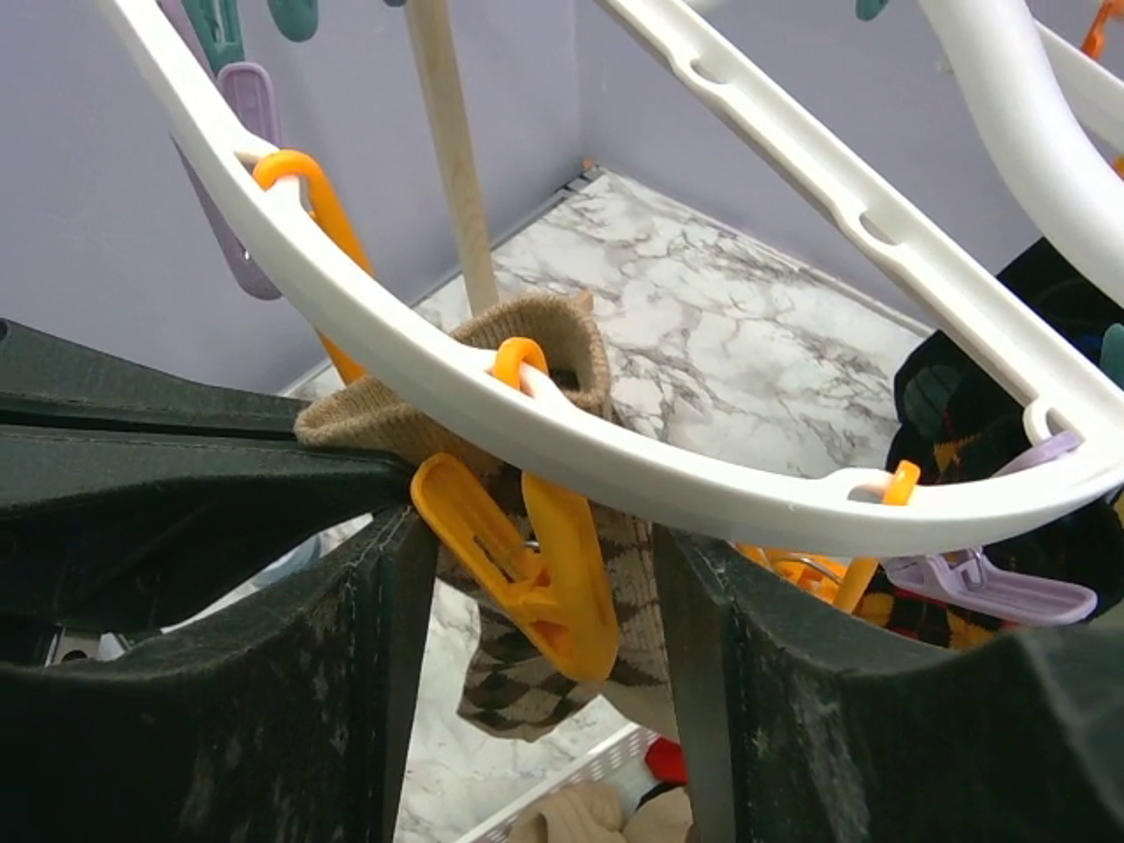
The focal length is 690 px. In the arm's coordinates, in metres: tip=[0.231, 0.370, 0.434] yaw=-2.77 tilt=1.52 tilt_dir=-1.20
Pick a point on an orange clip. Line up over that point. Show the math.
Orange clip: pixel (548, 580)
Where the gripper would land: (540, 516)
Offset right in the picture ≈ 0.001 m
Offset up in the picture ≈ -0.013 m
Picture right, in the arm's axes = (cos(yaw), sin(yaw)) = (cos(-2.77), sin(-2.77)) = (-0.932, -0.363)
Picture up, in the arm's axes = (-sin(yaw), cos(yaw)) = (0.363, -0.932)
Move = offset right × picture right + offset up × picture up = 0.001 × (-0.932, -0.363) + (-0.013) × (0.363, -0.932) = (-0.006, 0.012) m
Target = tip + move = (0.231, 0.370) + (-0.006, 0.012) = (0.225, 0.382) m
Length of the move = √((-0.006)² + 0.012²) = 0.013 m
Lined up before the move (within 0.02 m)? 0.013 < 0.02, so yes
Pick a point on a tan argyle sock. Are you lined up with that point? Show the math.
Tan argyle sock: pixel (373, 411)
Where the gripper would land: (540, 516)
Offset right in the picture ≈ -0.028 m
Offset up in the picture ≈ 0.005 m
Picture right, in the arm's axes = (cos(yaw), sin(yaw)) = (cos(-2.77), sin(-2.77)) = (-0.932, -0.363)
Picture up, in the arm's axes = (-sin(yaw), cos(yaw)) = (0.363, -0.932)
Move = offset right × picture right + offset up × picture up = -0.028 × (-0.932, -0.363) + 0.005 × (0.363, -0.932) = (0.028, 0.006) m
Target = tip + move = (0.231, 0.370) + (0.028, 0.006) = (0.259, 0.376) m
Length of the move = √(0.028² + 0.006²) = 0.029 m
Lined up (within 0.02 m)? 0.029 ≥ 0.02, so no
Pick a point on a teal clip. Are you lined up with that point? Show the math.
Teal clip: pixel (220, 48)
Where the gripper would land: (540, 516)
Offset right in the picture ≈ -0.094 m
Offset up in the picture ≈ 0.137 m
Picture right, in the arm's axes = (cos(yaw), sin(yaw)) = (cos(-2.77), sin(-2.77)) = (-0.932, -0.363)
Picture up, in the arm's axes = (-sin(yaw), cos(yaw)) = (0.363, -0.932)
Move = offset right × picture right + offset up × picture up = -0.094 × (-0.932, -0.363) + 0.137 × (0.363, -0.932) = (0.137, -0.094) m
Target = tip + move = (0.231, 0.370) + (0.137, -0.094) = (0.368, 0.276) m
Length of the move = √(0.137² + (-0.094)²) = 0.166 m
Lined up (within 0.02 m)? 0.166 ≥ 0.02, so no
